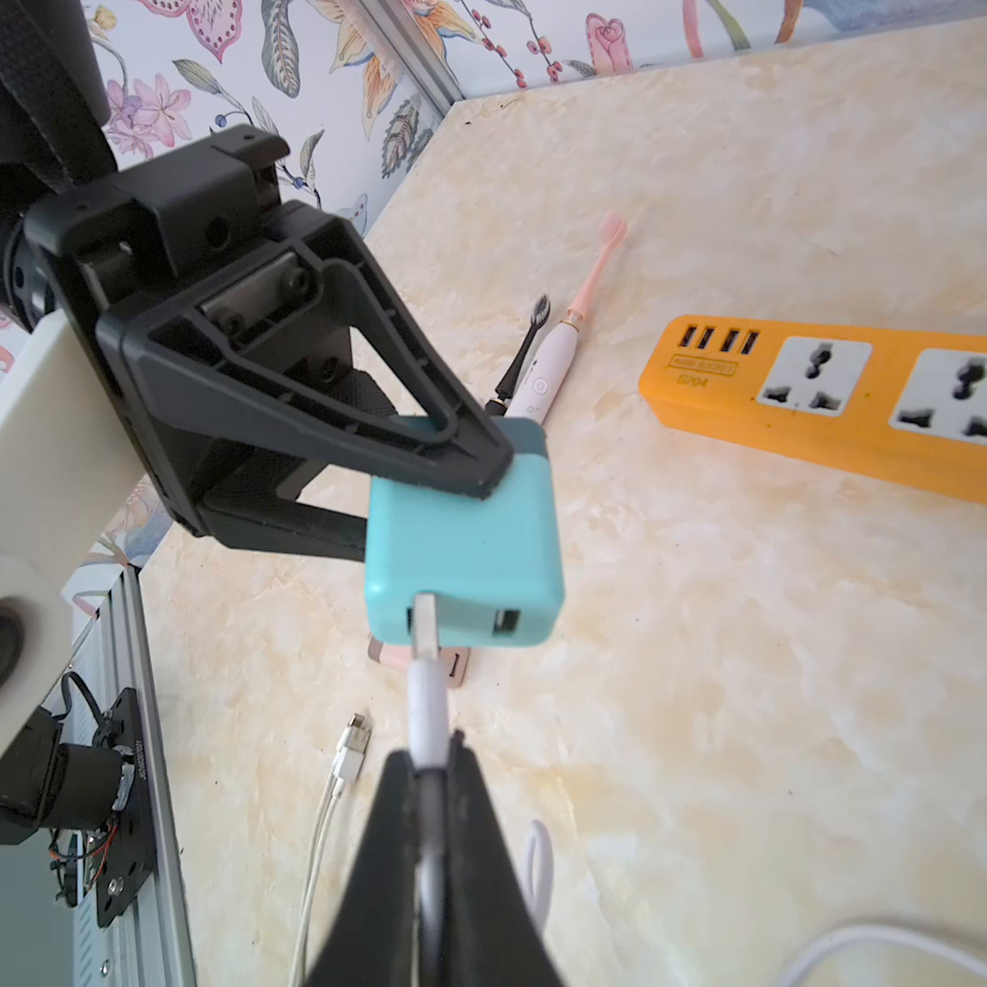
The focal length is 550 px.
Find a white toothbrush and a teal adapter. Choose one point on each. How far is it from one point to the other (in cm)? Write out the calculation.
White toothbrush: at (558, 347), depth ≈ 36.4 cm
Teal adapter: at (465, 549), depth ≈ 10.6 cm
Difference in the image plane ≈ 12.1 cm
Depth difference = 36.4 − 10.6 = 25.8 cm
Straight-line distance = √(difference in the image plane² + depth difference²) = √(12.1² + 25.8²) = 28.5 cm
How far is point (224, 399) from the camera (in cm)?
11.1
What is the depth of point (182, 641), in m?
0.57
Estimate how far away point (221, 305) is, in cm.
11.9
